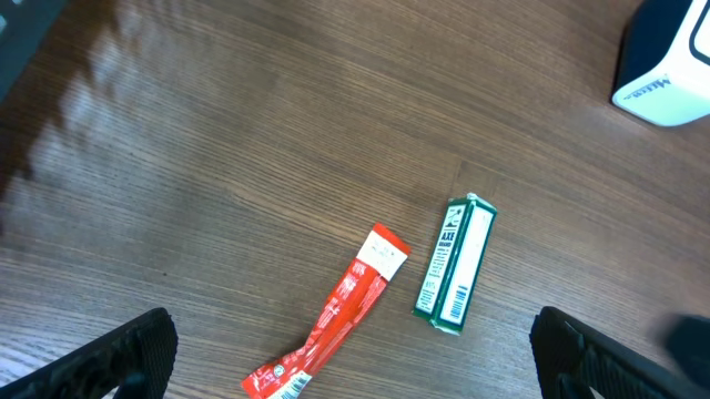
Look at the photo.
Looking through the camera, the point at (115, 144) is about 23.6 cm away.
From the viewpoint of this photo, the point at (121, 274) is 22.9 cm away.
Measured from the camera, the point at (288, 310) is 25.4 cm away.
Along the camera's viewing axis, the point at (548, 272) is 31.5 cm out.
